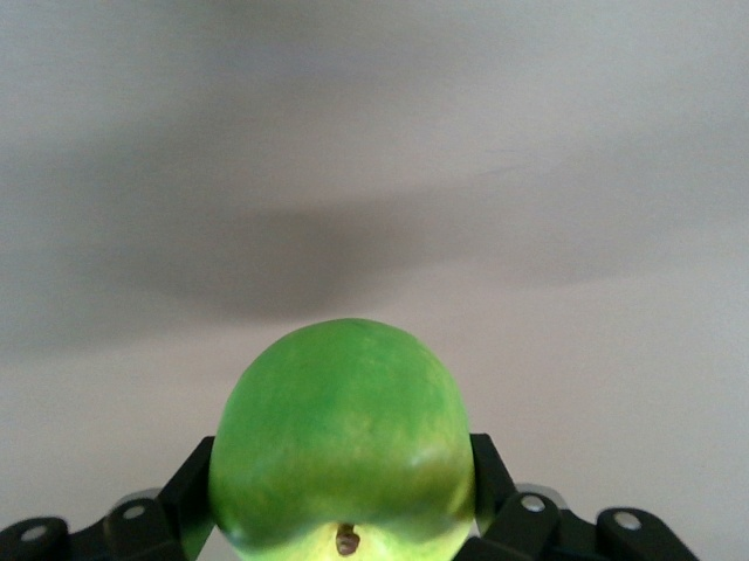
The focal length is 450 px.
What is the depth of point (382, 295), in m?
0.278
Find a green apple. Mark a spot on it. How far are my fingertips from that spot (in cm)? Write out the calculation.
Where the fingertips would meet: pixel (347, 447), depth: about 16.4 cm
Green apple: pixel (342, 456), depth: about 11.1 cm
Forward = object depth - fingertip depth = 11.1 - 16.4 = -5.3 cm
Right of the fingertips: about 0.2 cm
Down from the fingertips: about -1.7 cm
Total distance = sqrt(forward^2 + right^2 + down^2) = sqrt((-5.3)^2 + 0.2^2 + (-1.7)^2) = 5.6 cm
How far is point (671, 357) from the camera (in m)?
0.320
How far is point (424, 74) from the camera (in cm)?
20.0
